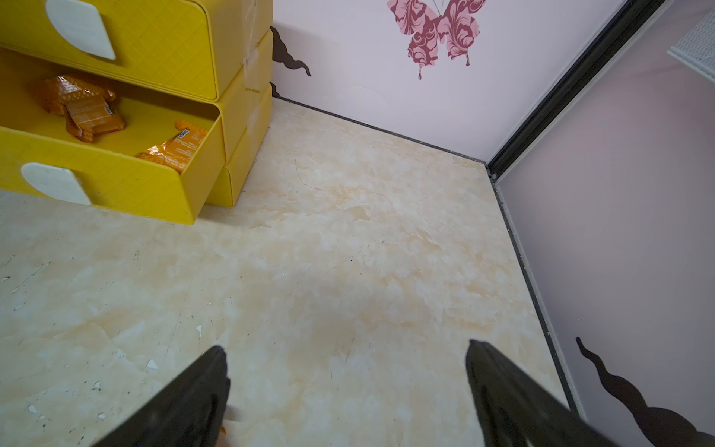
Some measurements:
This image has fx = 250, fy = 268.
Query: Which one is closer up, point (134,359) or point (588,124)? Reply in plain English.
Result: The nearer one is point (134,359).
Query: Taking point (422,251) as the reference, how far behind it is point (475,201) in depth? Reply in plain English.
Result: 112 mm more distance.
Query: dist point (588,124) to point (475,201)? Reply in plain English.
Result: 234 mm
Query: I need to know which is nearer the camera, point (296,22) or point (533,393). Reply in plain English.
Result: That would be point (533,393).
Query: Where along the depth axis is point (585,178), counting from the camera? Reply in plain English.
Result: Point (585,178) sits about 447 mm away.
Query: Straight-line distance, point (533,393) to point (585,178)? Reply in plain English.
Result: Estimated: 542 mm.
